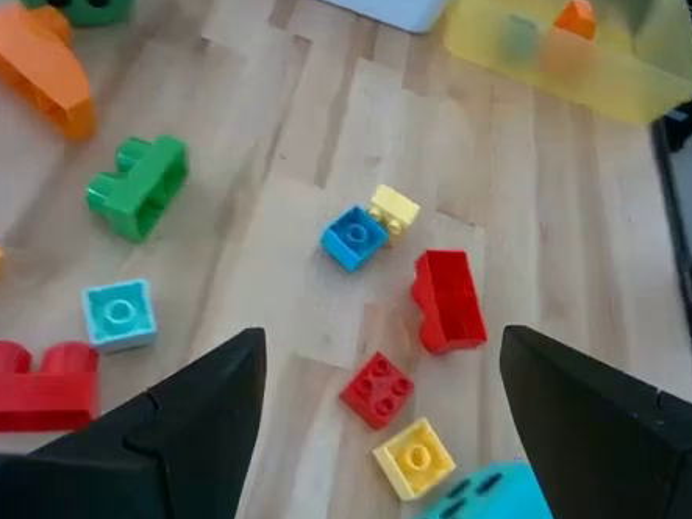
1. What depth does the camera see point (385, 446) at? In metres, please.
0.281 m
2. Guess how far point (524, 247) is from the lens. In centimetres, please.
40.5 cm
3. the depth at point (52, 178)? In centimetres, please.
32.0 cm
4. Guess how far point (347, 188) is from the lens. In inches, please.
15.1 in
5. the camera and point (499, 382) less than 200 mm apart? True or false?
false
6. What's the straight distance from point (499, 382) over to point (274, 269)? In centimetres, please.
17.0 cm
